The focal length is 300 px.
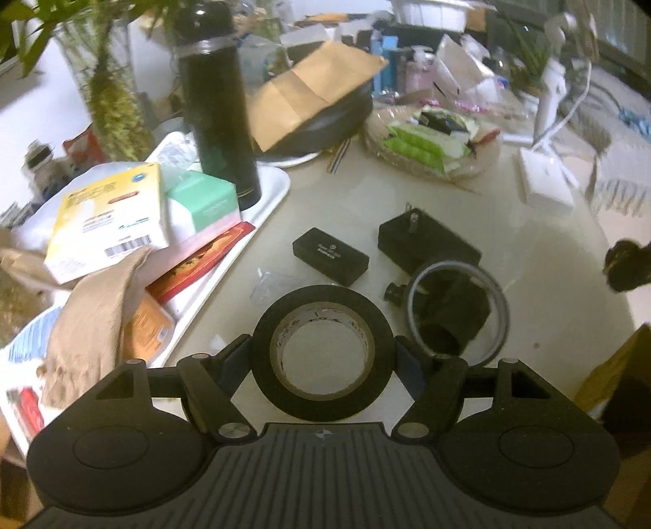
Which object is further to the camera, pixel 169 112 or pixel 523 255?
pixel 169 112

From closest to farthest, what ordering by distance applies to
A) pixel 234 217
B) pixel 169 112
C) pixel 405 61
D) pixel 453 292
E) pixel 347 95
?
pixel 453 292, pixel 234 217, pixel 347 95, pixel 405 61, pixel 169 112

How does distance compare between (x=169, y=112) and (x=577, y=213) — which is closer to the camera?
(x=577, y=213)

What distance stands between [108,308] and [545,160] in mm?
597

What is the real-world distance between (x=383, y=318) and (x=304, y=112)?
0.970ft

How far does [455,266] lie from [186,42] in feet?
1.023

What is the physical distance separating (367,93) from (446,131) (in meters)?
0.142

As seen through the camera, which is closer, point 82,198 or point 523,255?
point 82,198

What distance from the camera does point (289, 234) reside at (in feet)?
1.033

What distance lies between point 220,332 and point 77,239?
14.5 cm

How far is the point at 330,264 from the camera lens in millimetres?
262

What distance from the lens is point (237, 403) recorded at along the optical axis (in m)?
0.197

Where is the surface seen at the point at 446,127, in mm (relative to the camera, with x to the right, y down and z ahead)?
(185, -215, 388)

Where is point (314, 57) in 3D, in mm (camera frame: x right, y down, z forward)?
(-13, -328, 380)

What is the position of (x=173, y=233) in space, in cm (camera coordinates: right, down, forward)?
(-13.3, -3.3, 24.6)

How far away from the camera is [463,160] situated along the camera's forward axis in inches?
15.29

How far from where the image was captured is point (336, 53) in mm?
363

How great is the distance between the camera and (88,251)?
18.2cm

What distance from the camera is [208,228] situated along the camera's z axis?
0.277 meters

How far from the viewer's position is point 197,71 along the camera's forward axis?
0.223 meters

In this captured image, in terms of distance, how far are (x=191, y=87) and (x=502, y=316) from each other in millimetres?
344

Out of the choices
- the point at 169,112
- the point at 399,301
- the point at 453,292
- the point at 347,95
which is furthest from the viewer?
the point at 169,112

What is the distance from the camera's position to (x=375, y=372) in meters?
0.133
